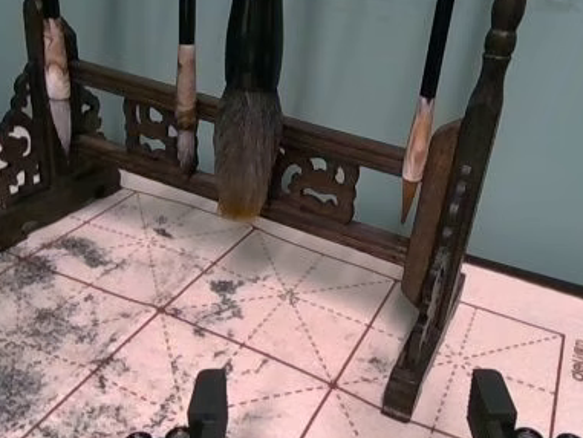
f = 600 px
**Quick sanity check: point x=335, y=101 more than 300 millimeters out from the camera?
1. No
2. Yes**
2. Yes

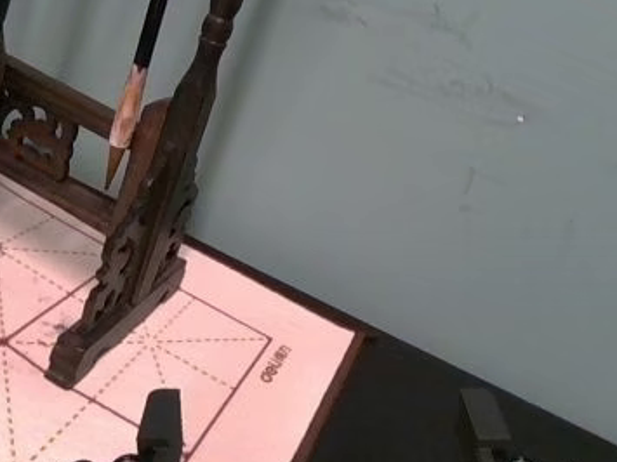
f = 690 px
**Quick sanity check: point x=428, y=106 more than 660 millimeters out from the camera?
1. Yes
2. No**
2. No

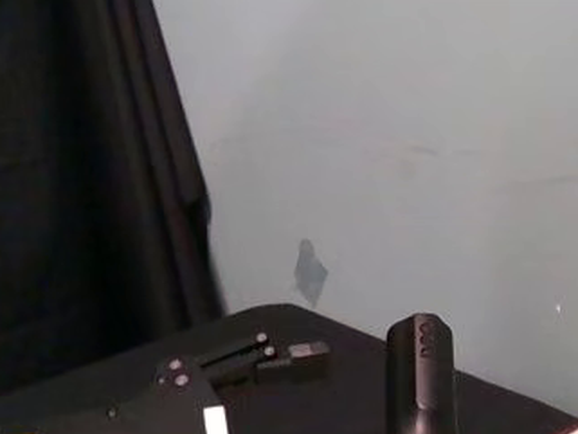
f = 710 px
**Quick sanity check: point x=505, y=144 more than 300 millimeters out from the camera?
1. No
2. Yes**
2. Yes

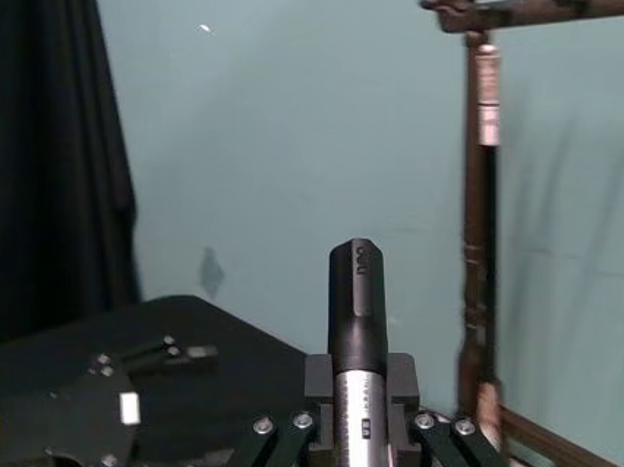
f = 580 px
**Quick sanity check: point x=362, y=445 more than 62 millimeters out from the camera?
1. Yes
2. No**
1. Yes

